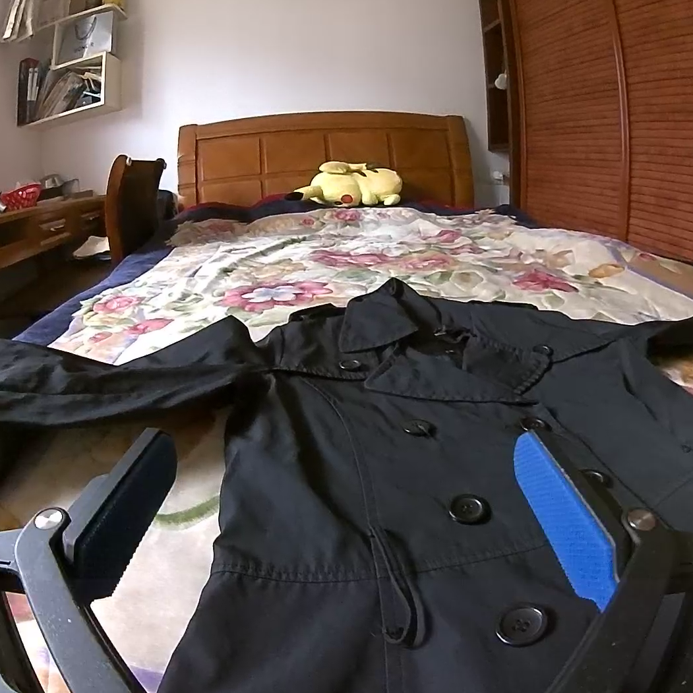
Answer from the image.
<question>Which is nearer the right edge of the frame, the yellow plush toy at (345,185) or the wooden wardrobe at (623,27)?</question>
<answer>the wooden wardrobe</answer>
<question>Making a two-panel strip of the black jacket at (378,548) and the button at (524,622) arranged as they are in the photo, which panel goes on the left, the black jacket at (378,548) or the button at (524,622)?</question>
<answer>the black jacket</answer>
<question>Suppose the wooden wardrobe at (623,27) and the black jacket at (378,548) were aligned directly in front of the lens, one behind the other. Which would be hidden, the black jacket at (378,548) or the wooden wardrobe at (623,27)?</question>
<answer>the wooden wardrobe</answer>
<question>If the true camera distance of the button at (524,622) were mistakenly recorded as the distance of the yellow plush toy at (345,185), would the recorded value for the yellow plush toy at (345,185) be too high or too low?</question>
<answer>too low</answer>
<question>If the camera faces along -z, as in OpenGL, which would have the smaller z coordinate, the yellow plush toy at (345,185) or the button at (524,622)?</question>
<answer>the yellow plush toy</answer>
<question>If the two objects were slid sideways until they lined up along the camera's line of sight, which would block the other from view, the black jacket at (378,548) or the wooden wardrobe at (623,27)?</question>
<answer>the black jacket</answer>
